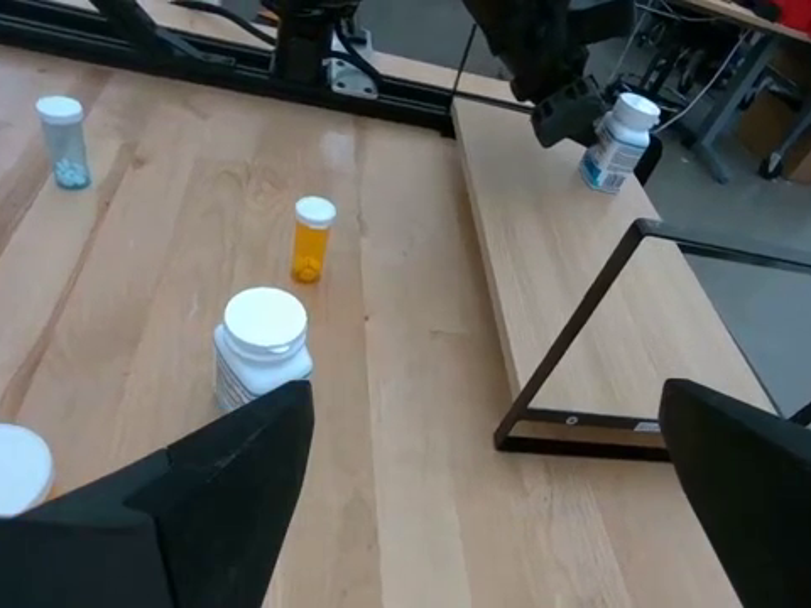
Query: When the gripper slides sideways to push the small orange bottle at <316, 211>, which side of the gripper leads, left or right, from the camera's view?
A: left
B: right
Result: A
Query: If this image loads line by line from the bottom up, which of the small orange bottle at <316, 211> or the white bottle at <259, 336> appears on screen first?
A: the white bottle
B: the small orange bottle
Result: A
